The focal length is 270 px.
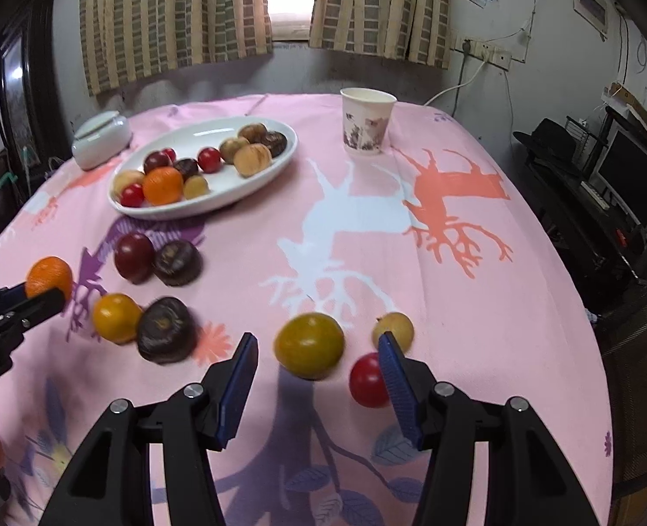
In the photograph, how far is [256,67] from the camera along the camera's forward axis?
81.3 centimetres

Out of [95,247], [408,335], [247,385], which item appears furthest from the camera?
[95,247]

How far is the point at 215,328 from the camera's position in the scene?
17.5 cm

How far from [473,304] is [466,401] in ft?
0.457

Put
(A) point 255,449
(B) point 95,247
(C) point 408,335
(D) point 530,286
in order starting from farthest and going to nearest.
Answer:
1. (B) point 95,247
2. (D) point 530,286
3. (C) point 408,335
4. (A) point 255,449

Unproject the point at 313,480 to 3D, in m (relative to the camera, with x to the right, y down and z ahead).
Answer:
(-0.005, 0.121, 0.113)

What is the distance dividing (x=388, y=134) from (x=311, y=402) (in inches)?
15.30

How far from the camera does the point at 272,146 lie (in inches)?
12.10

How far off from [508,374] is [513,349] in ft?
0.070

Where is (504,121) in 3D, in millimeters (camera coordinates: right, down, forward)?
(776, -613, 835)

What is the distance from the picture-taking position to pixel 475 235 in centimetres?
22.8

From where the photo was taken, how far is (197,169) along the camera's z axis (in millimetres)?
282

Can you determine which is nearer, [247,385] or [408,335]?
[247,385]

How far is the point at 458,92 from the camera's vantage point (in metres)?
0.794

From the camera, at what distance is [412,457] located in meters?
0.120

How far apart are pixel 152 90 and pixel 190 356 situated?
1.265m

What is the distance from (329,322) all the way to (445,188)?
0.734ft

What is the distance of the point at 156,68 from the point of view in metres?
0.725

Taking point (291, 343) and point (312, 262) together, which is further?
point (312, 262)

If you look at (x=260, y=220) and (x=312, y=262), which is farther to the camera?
(x=260, y=220)

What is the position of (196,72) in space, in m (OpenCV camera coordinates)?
(-0.517, -0.786, 0.803)

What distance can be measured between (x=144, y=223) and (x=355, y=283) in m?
0.231

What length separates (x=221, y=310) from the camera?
0.185 m
